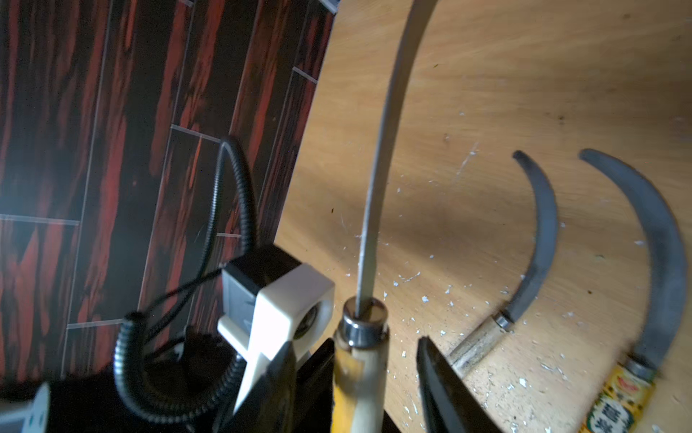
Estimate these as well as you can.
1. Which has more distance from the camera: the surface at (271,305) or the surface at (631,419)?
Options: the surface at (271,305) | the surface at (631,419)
the surface at (631,419)
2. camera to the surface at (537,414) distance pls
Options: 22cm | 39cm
22cm
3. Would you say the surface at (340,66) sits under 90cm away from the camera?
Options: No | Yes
Yes
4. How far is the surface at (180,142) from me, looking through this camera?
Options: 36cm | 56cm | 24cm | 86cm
56cm
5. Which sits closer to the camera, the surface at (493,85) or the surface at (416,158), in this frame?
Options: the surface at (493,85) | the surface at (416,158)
the surface at (493,85)
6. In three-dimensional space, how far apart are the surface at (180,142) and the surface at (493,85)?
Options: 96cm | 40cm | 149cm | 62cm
62cm
